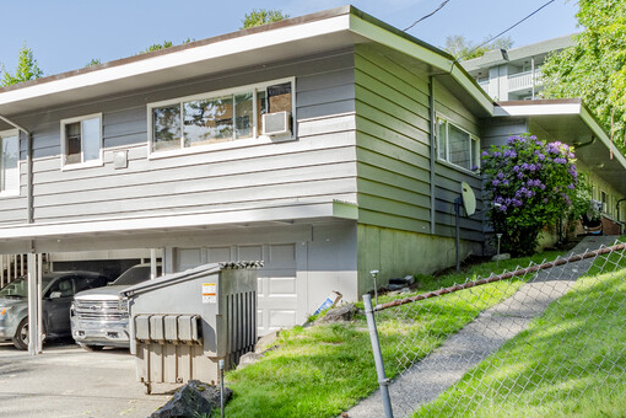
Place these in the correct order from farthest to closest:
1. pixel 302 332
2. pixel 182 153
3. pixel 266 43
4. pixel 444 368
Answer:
pixel 182 153 > pixel 266 43 > pixel 302 332 > pixel 444 368

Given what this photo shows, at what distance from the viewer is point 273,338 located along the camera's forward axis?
8067 mm

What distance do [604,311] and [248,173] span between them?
5.95 metres

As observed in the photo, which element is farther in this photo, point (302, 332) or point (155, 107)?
point (155, 107)

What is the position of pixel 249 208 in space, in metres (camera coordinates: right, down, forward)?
(-0.99, -0.01, 9.57)

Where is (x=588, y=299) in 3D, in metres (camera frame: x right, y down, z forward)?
(3.74, 1.22, 8.37)

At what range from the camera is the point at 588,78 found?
22.7 metres

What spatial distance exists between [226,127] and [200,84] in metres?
0.96

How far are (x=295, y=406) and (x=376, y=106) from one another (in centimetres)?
610

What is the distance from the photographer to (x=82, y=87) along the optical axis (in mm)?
11680

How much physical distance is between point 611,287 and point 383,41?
4.94 meters

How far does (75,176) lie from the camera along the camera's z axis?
12683 mm

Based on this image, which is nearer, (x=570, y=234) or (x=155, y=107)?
(x=155, y=107)

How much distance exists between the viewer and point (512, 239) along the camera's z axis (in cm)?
1381

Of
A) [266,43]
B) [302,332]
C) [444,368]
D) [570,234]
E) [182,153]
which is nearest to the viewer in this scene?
[444,368]

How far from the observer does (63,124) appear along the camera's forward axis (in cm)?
1287

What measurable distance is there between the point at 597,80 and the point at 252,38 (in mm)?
16990

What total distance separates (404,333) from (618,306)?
267cm

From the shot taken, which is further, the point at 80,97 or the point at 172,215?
the point at 80,97

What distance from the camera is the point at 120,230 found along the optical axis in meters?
10.9

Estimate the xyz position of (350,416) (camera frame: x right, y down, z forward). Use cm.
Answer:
(33, 184, 547)

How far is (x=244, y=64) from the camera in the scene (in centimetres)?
1060

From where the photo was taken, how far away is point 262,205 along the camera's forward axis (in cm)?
1030
